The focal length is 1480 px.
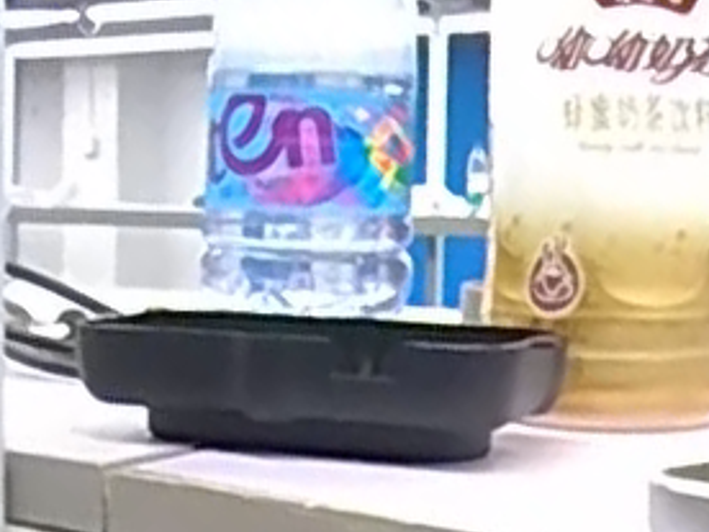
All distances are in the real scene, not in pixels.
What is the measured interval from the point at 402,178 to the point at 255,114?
75 mm

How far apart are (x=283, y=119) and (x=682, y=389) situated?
321 mm

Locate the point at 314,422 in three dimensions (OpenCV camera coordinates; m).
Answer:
(-0.009, 0.035, 0.329)

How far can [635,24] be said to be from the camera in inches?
14.07

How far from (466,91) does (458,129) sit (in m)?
0.02

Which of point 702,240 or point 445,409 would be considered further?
point 702,240

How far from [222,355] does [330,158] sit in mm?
337

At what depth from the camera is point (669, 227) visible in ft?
1.19

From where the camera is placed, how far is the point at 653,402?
0.36m

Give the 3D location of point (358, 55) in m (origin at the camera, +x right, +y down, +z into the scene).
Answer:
(0.002, -0.104, 0.732)

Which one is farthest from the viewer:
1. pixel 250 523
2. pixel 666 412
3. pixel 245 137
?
pixel 245 137

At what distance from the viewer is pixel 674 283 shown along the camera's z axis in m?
0.36

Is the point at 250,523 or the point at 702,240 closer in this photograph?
the point at 250,523

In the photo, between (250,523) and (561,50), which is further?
(561,50)

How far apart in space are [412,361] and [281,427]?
1.39 inches

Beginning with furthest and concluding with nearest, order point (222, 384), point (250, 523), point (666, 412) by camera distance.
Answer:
point (666, 412) > point (222, 384) > point (250, 523)

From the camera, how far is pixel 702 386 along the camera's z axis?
0.37 m

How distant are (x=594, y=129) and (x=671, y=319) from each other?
50mm

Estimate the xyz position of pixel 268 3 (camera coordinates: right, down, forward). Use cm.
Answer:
(-4.0, -12.2, 69.2)

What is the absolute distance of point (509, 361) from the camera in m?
0.32

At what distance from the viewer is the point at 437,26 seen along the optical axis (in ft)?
2.41

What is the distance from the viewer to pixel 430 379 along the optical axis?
31.8cm

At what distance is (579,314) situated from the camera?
35.8 cm
